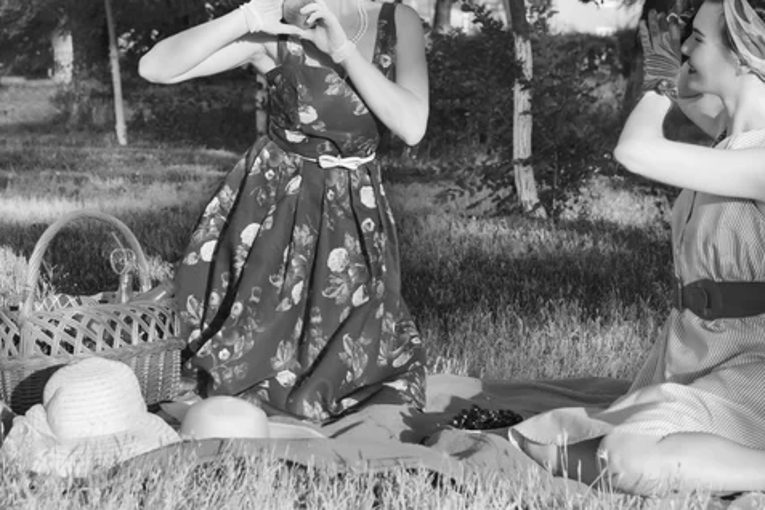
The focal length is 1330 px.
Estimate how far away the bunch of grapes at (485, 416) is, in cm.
422.3
